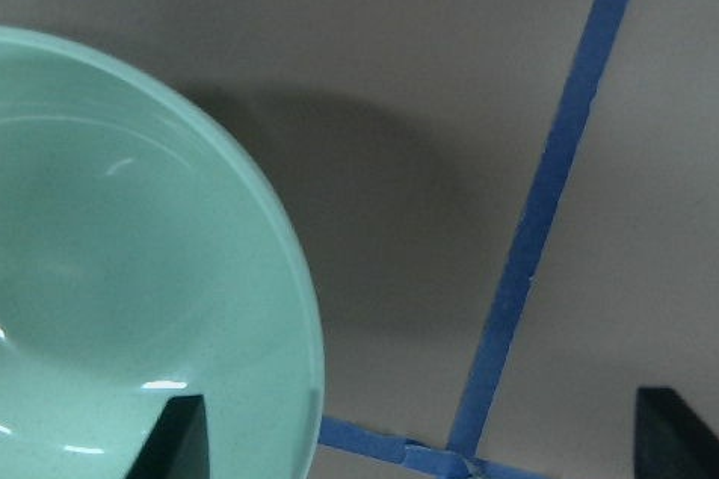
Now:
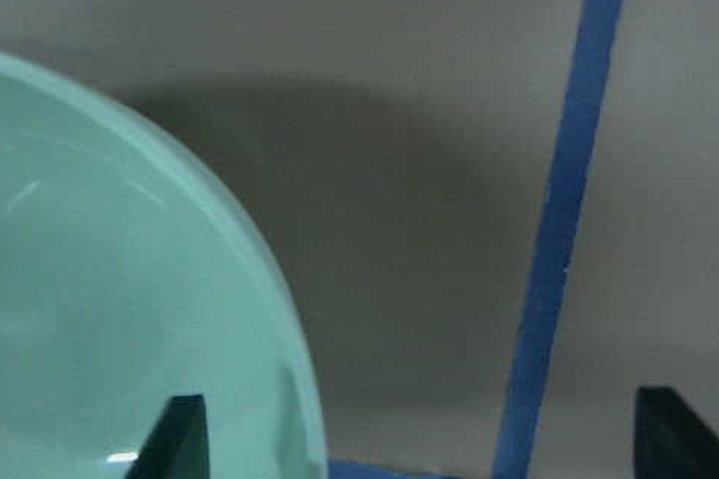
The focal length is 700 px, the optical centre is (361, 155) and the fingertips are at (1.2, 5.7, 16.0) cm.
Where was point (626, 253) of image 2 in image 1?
[590, 262]
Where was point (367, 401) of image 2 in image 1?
[348, 367]
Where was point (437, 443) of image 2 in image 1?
[405, 410]
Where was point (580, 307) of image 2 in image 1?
[543, 308]
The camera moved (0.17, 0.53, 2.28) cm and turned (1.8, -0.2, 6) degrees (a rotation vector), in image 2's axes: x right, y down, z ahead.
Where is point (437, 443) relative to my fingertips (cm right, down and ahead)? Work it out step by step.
Match in image 1: (405, 410)
Lens distortion: small
With the camera's turn undone = (405, 410) rotated by (-1.8, 0.2, -6) degrees = (436, 429)
Shift in y = 429 - 443 = -14 px
Pixels from centre = 429 - 155 = 274 px
Depth = (focal length · move down - pixels from centre · move ahead) / shift = (700 · 0.53 - 274 · 2.28) / (-14) = (371 - 624.72) / (-14) = -253.72 / (-14) = 18.1 cm
Right of the camera = (x - centre x) · depth / focal length = (437 - 361) · 18.1 / 700 = 2.0 cm
Down from the camera = (y - centre y) · depth / focal length = (443 - 155) · 18.1 / 700 = 7.4 cm
Offset = (right, down, depth) - fingertips = (2.0, 7.4, 18.1) - (1.2, 5.7, 16.0) = (0.8, 1.7, 2.1) cm
Would the fingertips close on that exact spot? no
